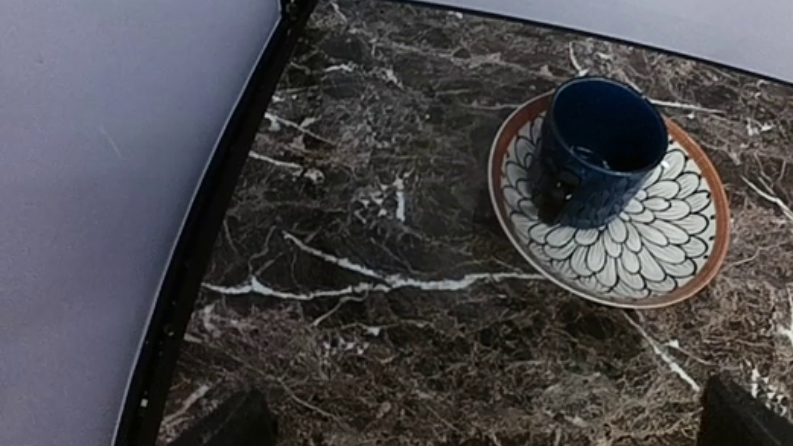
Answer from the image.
1. How far forward of the tool tip is the dark cup, along the tool axis? In centimeters, please.
31.3
2. how far do I still have to push forward to be even with the patterned saucer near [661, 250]
In centimeters, please.
26.7
